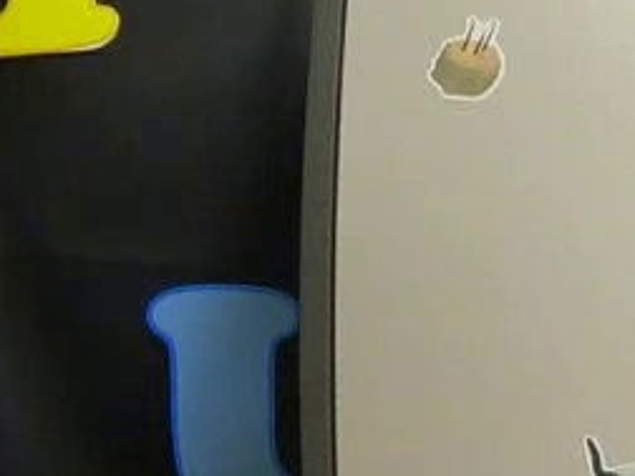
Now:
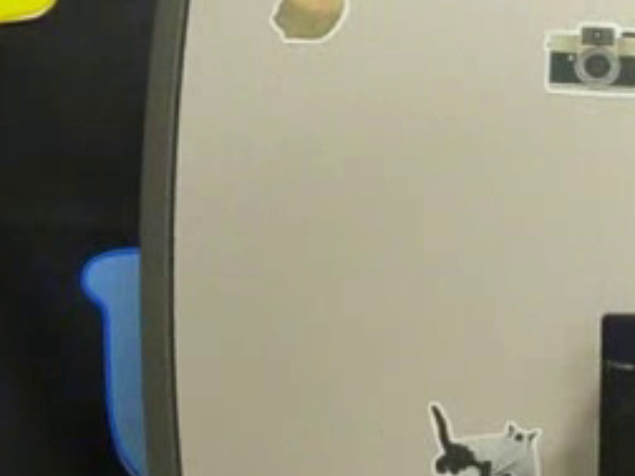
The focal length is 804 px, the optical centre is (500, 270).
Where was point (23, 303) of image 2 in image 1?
[78, 338]
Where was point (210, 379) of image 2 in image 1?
[369, 418]
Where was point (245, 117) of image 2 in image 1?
[405, 167]
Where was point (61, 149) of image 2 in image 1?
[119, 184]
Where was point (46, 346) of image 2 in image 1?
[101, 381]
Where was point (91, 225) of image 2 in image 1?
[155, 261]
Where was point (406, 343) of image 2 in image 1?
[564, 382]
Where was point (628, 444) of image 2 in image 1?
out of view
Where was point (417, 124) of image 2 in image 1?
[572, 179]
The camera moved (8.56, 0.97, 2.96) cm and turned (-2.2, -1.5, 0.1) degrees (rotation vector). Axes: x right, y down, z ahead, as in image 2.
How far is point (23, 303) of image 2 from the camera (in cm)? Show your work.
Same point in image 1: (78, 338)
Lens distortion: too large to triangulate
Depth by eye ≈ 73.4 cm
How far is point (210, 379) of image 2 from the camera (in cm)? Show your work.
Same point in image 1: (369, 418)
Lens distortion: too large to triangulate
Depth by eye ≈ 37.0 cm
